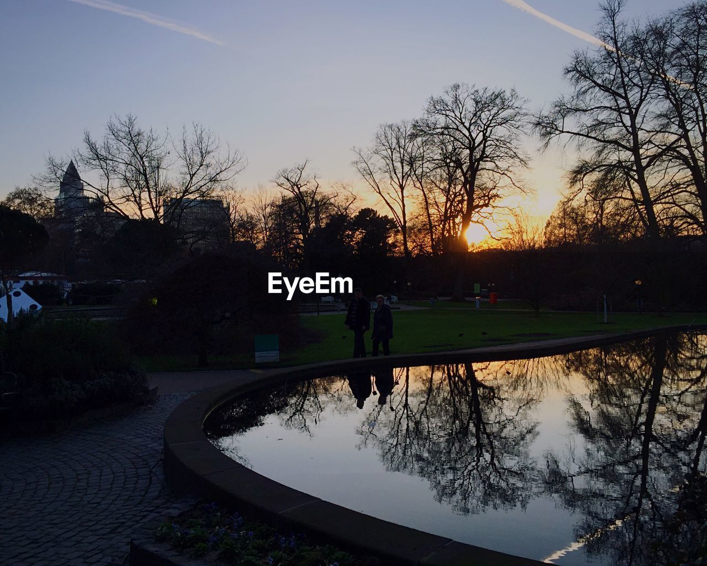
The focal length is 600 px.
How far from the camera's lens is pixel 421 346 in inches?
709

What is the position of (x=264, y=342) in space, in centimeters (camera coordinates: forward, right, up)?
(1420, -211, -142)

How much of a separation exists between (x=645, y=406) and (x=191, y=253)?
12.1 metres

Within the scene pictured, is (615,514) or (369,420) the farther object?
(369,420)

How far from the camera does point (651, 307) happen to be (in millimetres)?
40094

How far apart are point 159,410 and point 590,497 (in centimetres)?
673

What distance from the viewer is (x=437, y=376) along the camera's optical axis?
503 inches

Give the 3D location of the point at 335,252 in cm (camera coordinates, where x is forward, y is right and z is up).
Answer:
(5844, -175, 293)

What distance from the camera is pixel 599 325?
27.1 metres

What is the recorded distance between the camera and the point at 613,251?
128 feet

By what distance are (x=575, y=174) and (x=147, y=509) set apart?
22.5 metres

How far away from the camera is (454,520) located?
4848 millimetres

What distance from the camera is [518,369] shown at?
45.3ft

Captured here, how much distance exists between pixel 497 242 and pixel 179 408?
44586 millimetres

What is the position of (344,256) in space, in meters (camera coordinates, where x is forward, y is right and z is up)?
(61.12, -0.87, 2.73)

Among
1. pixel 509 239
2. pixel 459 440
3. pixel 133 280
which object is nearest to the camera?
pixel 459 440

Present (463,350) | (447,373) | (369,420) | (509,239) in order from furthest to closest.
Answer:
(509,239) → (463,350) → (447,373) → (369,420)

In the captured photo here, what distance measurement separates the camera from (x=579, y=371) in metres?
13.7

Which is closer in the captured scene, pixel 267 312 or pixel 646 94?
pixel 267 312

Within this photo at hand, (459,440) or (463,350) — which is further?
(463,350)

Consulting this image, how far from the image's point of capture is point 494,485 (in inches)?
226

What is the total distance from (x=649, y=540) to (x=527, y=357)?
38.7 ft

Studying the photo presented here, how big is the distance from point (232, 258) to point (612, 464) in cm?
1023
